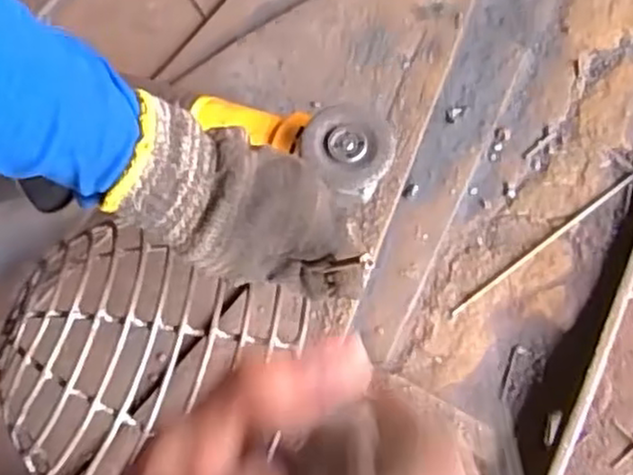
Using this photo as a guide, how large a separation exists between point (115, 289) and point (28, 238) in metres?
0.10

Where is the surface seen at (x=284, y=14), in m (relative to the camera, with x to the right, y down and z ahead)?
(-0.031, -0.217, 0.701)

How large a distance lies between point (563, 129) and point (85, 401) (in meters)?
0.48

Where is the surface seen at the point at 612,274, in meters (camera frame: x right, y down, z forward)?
(0.260, 0.033, 0.628)

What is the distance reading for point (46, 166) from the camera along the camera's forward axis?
0.36 m

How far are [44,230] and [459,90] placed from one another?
385 millimetres

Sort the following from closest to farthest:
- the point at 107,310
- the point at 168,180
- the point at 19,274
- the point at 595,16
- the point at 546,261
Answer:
the point at 168,180, the point at 107,310, the point at 19,274, the point at 546,261, the point at 595,16

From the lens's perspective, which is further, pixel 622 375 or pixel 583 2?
pixel 583 2

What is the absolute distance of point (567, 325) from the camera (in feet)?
2.04

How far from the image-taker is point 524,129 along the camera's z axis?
68.0 centimetres

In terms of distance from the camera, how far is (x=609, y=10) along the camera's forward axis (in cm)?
70.9

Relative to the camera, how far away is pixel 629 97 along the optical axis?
0.69 metres

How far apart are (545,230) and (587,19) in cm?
22.7

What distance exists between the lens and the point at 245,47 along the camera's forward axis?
688 millimetres

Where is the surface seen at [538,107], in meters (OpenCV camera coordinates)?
(0.212, -0.124, 0.687)

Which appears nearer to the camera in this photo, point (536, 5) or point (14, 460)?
point (14, 460)

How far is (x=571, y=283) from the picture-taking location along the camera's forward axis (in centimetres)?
63.0

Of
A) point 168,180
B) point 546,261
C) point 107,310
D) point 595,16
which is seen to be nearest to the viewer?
point 168,180

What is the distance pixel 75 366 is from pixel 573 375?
405 mm

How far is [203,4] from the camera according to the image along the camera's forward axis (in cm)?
72.6

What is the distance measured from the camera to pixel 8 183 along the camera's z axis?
0.58 meters

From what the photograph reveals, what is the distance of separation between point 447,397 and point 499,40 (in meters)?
0.34

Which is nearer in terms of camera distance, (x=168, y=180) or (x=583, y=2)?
(x=168, y=180)
